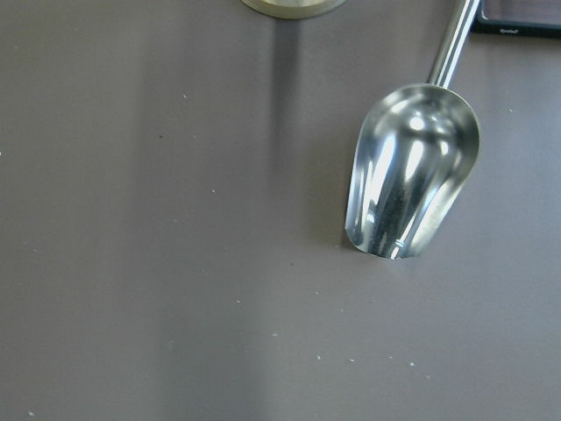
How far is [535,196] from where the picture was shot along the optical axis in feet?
1.202

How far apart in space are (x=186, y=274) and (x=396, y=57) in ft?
0.912

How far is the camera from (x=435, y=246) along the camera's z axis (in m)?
0.363

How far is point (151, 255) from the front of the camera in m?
0.364

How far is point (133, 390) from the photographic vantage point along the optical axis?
1.159ft

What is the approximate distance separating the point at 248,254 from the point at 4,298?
220 mm

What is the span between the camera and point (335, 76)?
37.8cm

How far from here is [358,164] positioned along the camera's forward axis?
13.45 inches

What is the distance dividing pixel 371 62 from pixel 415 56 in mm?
41

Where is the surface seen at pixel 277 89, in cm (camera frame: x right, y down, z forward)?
(-0.4, -11.1, 37.7)

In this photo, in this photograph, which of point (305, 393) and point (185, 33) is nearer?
point (305, 393)

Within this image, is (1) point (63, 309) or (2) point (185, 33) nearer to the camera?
(1) point (63, 309)

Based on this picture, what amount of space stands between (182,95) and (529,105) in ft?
1.053

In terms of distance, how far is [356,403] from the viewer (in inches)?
13.82

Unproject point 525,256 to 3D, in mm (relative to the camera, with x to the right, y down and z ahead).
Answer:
(218, 42, 361)

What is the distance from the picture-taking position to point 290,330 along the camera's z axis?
14.07 inches

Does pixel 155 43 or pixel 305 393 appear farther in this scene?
pixel 155 43

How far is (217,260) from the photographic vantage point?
363 millimetres

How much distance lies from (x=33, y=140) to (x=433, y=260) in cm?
38.1

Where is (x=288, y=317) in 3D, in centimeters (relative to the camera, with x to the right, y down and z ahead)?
(0.6, 9.6, 35.8)

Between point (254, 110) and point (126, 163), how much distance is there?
0.127 meters
